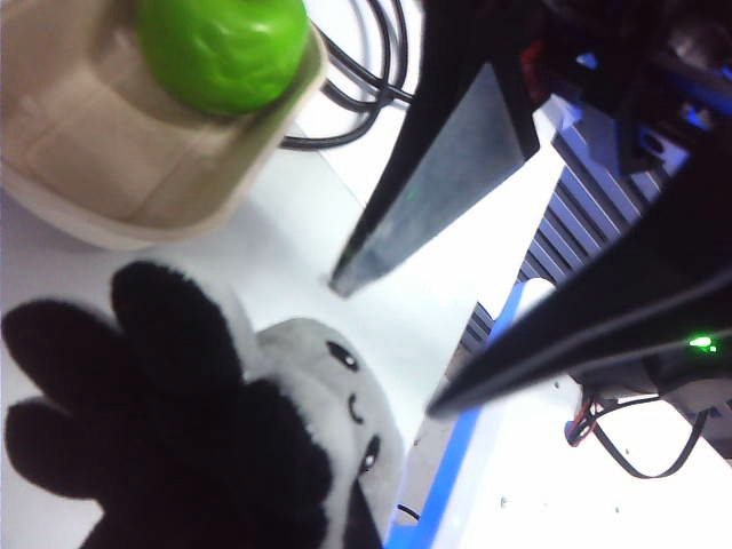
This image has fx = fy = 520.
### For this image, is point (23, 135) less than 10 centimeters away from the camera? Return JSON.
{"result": false}

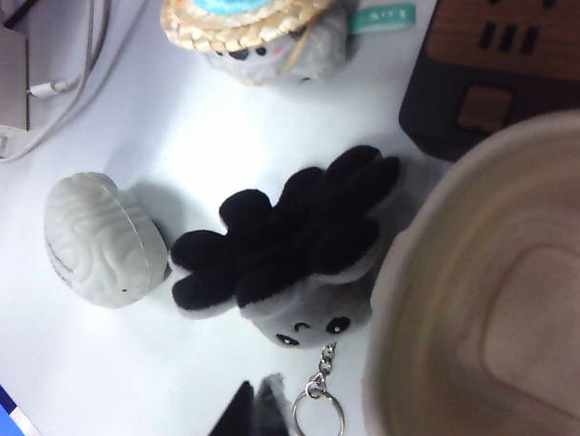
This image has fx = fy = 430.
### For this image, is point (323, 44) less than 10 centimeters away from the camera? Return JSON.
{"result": false}

